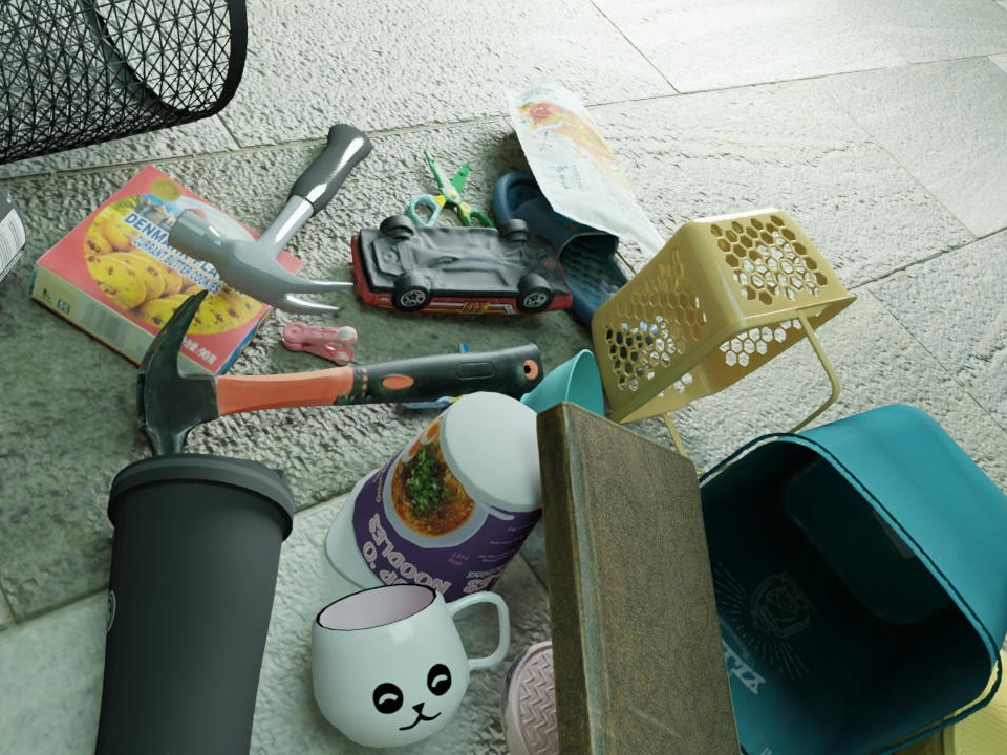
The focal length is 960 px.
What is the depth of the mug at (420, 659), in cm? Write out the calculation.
Edge pixels: (310, 646), (509, 646)
Physical size ≈ 11.5 cm
Size in pixels = 509 - 310 = 199 px
Depth = focal length · physical size / size in pixels = 960 · 11.5 / 199 = 55.5 cm
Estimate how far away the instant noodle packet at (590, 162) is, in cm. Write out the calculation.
Edge pixels: (550, 83), (651, 256)
Physical size ≈ 19.4 cm
Size in pixels = √((651 - 550)² + (256 - 83)²) = 200 px
Depth = focal length · physical size / size in pixels = 960 · 19.4 / 200 = 93.1 cm
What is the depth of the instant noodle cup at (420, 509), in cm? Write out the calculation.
Edge pixels: (335, 517), (540, 516)
Physical size ≈ 13.2 cm
Size in pixels = √((540 - 335)² + (517 - 516)²) = 205 px
Depth = focal length · physical size / size in pixels = 960 · 13.2 / 205 = 61.8 cm
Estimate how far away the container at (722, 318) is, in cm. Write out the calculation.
Edge pixels: (600, 306), (849, 304)
Physical size ≈ 19.6 cm
Size in pixels = √((849 - 600)² + (306 - 304)²) = 249 px
Depth = focal length · physical size / size in pixels = 960 · 19.6 / 249 = 75.6 cm
